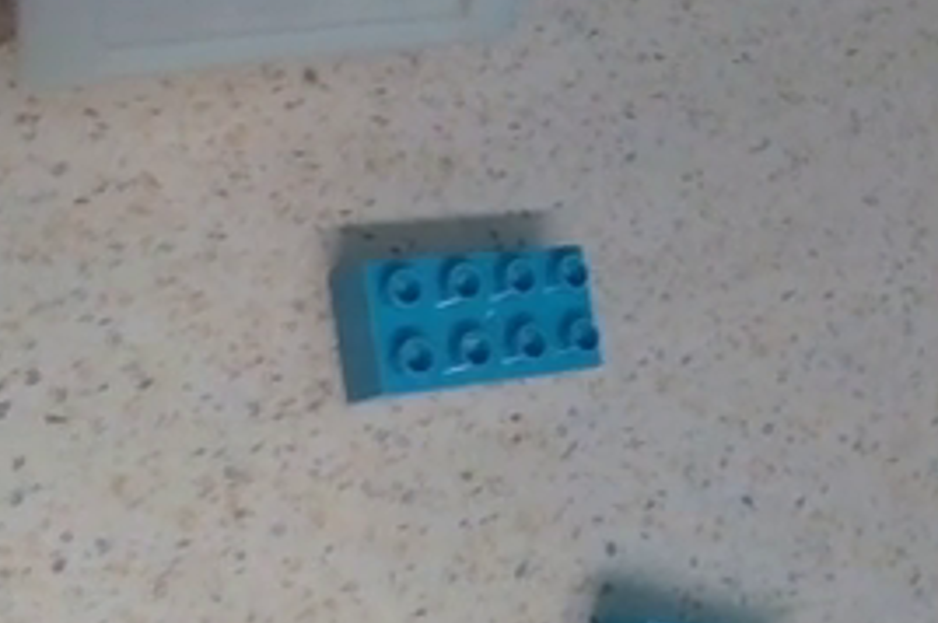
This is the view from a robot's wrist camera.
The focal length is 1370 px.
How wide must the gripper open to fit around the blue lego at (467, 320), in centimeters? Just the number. 3.1
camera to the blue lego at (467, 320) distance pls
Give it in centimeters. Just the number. 32.5
